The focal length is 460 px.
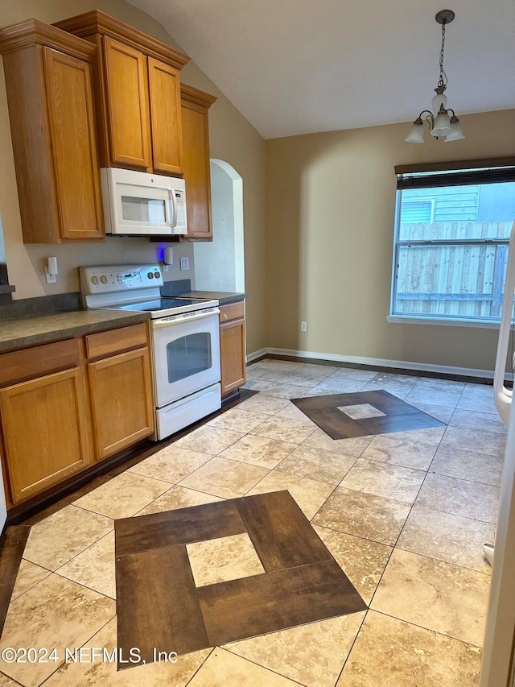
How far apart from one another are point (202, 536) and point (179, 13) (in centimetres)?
352

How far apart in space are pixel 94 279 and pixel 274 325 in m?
2.75

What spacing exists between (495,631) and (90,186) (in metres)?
2.77

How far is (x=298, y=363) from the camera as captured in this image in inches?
200

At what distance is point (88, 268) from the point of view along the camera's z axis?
3.00 meters

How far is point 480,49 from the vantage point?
3.32m

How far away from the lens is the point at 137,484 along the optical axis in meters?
2.54

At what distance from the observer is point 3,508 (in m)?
2.02

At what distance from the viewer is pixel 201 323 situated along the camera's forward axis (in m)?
3.30

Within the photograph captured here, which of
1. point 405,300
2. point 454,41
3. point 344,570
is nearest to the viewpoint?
point 344,570

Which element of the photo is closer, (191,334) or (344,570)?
(344,570)

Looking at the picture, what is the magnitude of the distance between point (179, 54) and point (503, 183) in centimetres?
294

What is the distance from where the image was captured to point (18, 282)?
8.73 ft

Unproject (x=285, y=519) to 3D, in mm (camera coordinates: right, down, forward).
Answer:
(133, 842, 2199)

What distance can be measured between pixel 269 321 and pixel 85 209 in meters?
3.04

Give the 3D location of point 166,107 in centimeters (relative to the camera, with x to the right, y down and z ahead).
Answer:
(-61, -160, 312)

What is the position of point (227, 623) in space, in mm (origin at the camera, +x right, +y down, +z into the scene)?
(-105, 977, 1605)

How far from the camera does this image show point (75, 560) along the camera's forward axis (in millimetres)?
1936

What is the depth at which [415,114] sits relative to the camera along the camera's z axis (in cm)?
422

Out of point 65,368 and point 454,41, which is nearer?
point 65,368

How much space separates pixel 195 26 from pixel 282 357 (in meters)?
3.26

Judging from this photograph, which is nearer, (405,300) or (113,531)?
(113,531)

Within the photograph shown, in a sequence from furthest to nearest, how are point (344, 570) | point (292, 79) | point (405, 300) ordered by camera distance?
point (405, 300) → point (292, 79) → point (344, 570)
